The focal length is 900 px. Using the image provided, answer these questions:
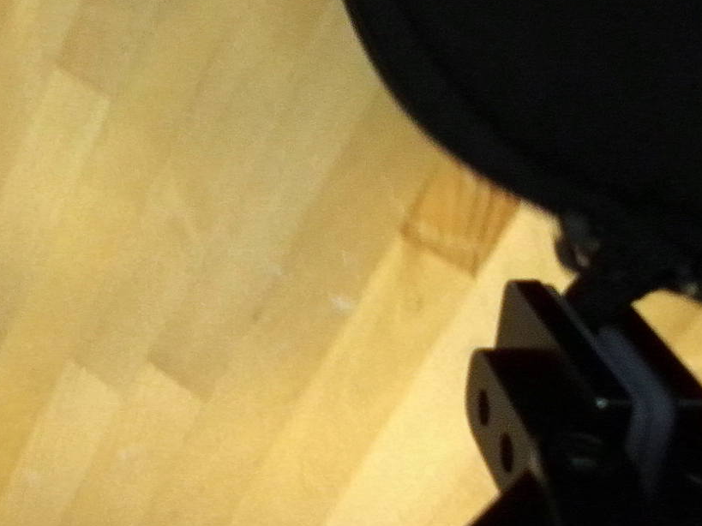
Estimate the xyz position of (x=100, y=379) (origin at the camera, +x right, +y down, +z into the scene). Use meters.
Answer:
(-0.093, 0.043, 0.323)

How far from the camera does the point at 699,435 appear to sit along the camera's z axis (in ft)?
0.420

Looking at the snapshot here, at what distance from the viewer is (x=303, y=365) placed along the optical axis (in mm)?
300

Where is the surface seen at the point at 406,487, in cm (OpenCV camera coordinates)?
(1.7, 7.2, 29.4)

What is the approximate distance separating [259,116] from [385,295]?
72 mm

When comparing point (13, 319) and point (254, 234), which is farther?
point (13, 319)

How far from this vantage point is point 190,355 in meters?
0.312

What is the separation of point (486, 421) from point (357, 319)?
14.3cm

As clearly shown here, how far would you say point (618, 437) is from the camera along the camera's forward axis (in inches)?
4.95

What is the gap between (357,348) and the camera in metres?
0.295

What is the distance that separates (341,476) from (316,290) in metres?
0.062

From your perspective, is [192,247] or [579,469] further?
[192,247]

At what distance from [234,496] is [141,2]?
175 mm

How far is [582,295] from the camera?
15.4cm

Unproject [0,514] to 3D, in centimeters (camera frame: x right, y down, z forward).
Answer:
(-13.9, 10.1, 34.1)

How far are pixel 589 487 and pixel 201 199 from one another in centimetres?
21.4

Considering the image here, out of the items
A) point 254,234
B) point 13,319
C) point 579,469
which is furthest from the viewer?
point 13,319

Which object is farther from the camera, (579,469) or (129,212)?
(129,212)

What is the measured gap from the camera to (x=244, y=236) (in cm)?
30.3

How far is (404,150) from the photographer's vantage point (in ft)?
0.940

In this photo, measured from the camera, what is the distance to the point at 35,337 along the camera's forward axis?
33.0 centimetres

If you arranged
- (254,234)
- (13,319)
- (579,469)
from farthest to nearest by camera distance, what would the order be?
(13,319) > (254,234) > (579,469)

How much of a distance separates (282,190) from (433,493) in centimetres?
10.9
